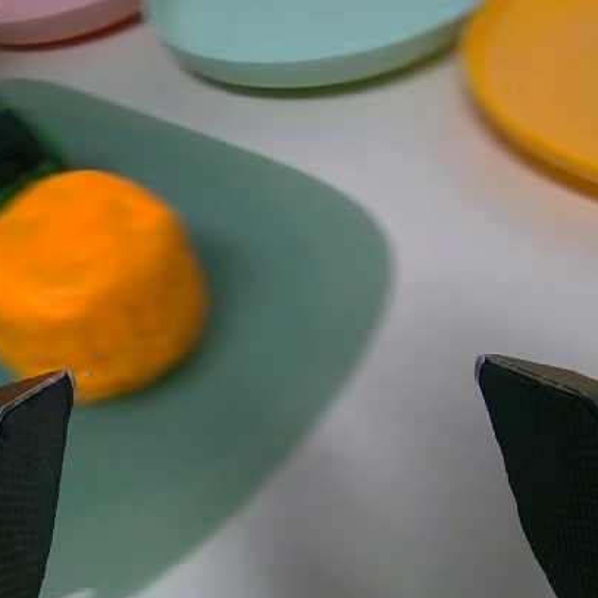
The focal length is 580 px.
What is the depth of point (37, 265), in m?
0.160
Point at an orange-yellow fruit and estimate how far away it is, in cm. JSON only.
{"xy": [84, 278], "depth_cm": 15.6}
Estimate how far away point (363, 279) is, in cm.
21.0
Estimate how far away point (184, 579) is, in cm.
15.6
